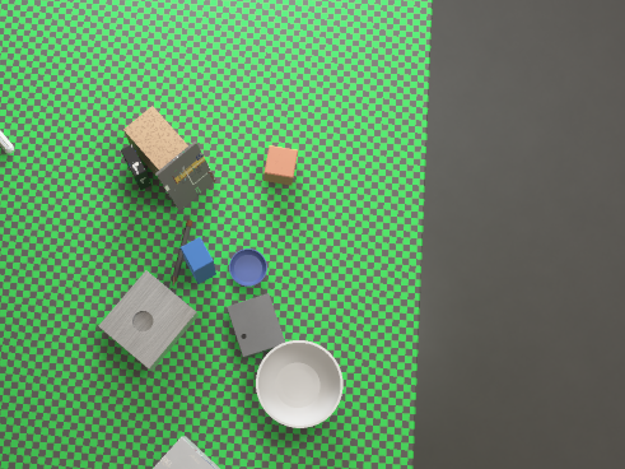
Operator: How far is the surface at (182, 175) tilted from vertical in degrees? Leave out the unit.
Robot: 22
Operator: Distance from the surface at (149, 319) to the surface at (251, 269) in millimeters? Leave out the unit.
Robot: 152
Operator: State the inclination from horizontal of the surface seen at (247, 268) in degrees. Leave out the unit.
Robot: 0
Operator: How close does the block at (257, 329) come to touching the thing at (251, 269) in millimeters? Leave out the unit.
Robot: 18
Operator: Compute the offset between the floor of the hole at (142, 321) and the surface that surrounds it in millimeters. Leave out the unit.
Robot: 13
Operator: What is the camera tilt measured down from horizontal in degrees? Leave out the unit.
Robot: 77
